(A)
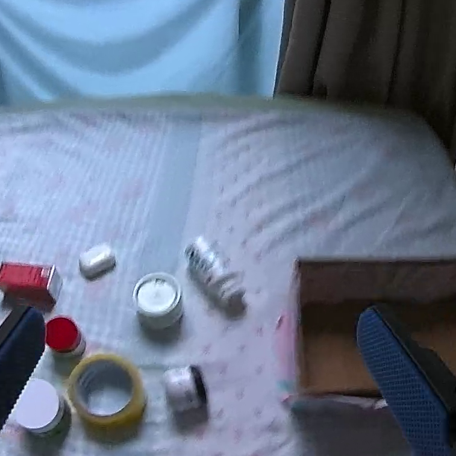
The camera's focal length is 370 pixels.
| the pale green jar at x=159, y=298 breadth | 6.5 centimeters |
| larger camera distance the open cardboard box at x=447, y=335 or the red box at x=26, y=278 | The red box |
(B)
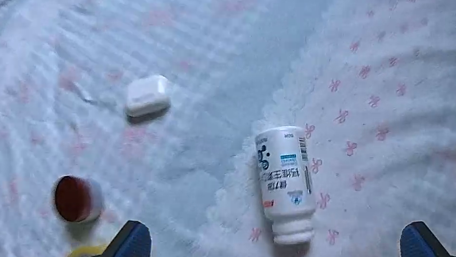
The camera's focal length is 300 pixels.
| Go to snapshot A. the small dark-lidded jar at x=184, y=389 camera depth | 39.0 centimeters |
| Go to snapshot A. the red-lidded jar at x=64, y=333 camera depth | 45.3 centimeters |
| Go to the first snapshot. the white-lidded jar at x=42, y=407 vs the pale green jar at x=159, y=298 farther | The pale green jar |
